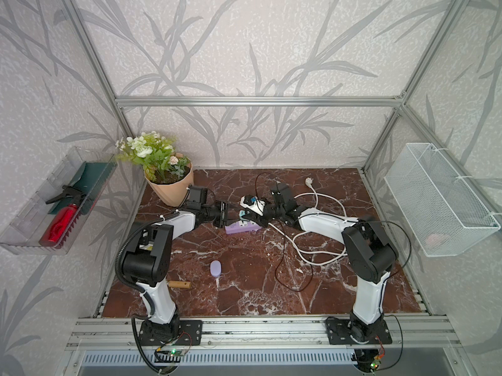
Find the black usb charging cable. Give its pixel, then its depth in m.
(306, 289), 0.843 m
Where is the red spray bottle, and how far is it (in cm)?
(62, 220), 61.2 cm
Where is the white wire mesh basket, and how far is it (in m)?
(449, 221), 0.622 m
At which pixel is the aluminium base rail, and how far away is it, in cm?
(419, 332), 76.3 cm
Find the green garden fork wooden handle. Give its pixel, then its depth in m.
(178, 284), 0.832 m
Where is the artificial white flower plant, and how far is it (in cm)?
(154, 152), 88.7 cm
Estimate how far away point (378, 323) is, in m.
0.65
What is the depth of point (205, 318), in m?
0.79
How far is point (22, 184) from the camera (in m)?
0.59
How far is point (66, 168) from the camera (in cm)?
72.5
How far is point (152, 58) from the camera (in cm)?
85.1
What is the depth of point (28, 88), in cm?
60.4
